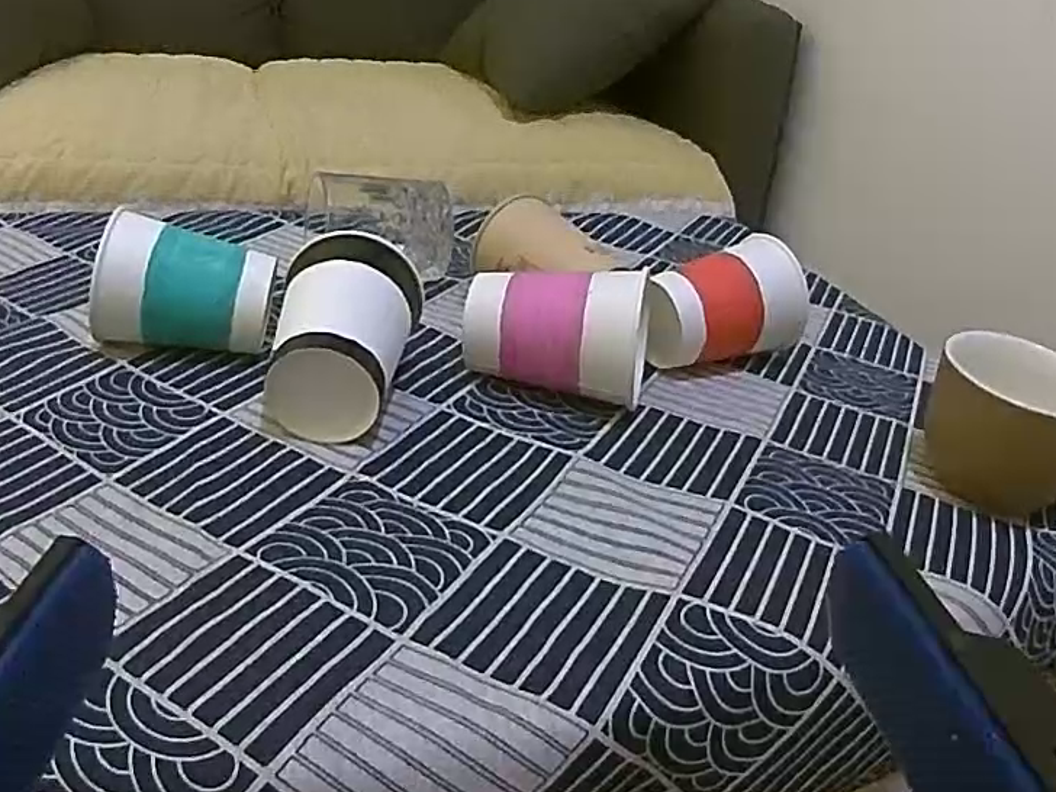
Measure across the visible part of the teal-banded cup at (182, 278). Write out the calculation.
Physical size ≈ 6.3 cm
Edges: (173, 348), (190, 229)
Size in pixels = sqrt((190 - 173)^2 + (348 - 229)^2) = 120 px
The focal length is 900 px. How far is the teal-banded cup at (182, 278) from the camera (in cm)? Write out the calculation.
Depth = focal length * physical size / size in pixels = 900 * 6.3 / 120 = 47.2 cm
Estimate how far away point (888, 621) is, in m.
0.097
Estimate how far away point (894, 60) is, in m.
0.972
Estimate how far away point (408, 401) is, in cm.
45.5
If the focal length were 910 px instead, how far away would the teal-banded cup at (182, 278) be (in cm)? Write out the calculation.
Depth = focal length * physical size / size in pixels = 910 * 6.3 / 120 = 47.8 cm
